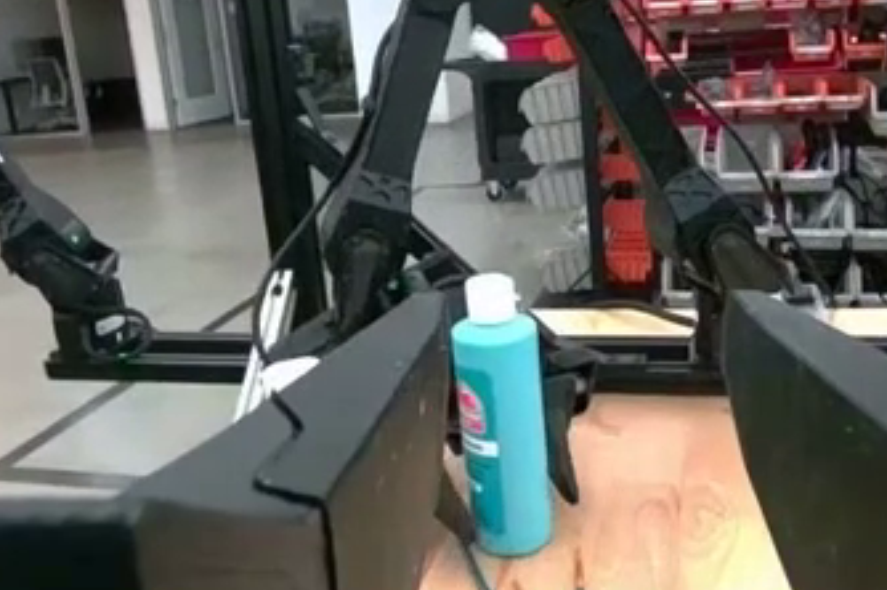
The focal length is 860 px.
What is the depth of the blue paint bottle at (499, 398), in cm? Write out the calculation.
Physical size ~ 16.5 cm
Opposite edges: (489, 274), (512, 554)
Size in pixels = sqrt((512 - 489)**2 + (554 - 274)**2) = 281 px
Distance from the camera = focal length * physical size / size in pixels = 860 * 16.5 / 281 = 50.5 cm
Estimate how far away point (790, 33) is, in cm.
212.5
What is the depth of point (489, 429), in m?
0.523
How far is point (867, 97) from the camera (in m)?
2.088
